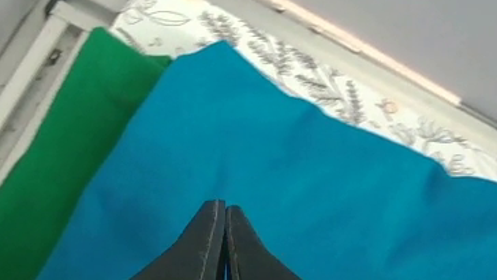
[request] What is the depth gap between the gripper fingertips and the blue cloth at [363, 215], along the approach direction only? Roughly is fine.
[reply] Approximately 4 cm.
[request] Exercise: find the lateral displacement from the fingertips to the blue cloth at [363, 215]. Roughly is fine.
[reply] 6 cm to the right or so.
